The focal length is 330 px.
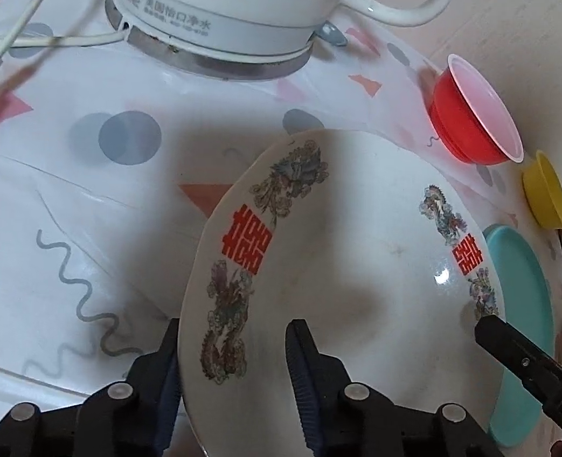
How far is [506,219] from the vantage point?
285 millimetres

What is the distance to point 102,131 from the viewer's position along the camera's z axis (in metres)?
0.133

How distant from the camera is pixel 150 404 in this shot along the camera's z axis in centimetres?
6.6

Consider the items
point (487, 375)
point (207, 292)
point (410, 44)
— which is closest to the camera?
point (207, 292)

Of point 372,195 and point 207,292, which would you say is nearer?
point 207,292

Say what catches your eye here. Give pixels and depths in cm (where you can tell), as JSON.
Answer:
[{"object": "teal plate", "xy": [518, 323]}, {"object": "white patterned plate", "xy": [352, 274], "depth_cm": 16.0}]

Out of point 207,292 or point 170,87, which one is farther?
point 170,87

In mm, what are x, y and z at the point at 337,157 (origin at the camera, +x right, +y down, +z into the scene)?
(27, -33, 151)

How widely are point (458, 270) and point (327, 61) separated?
17.2 cm

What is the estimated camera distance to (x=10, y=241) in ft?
0.329

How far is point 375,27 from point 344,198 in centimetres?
25.0

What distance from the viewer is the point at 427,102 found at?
0.912 feet

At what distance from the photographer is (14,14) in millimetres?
126

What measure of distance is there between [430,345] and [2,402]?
21.2cm

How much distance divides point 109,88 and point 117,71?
0.043ft

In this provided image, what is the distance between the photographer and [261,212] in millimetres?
122

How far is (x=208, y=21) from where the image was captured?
0.462 feet

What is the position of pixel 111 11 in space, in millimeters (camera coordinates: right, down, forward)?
(-102, -142, 157)
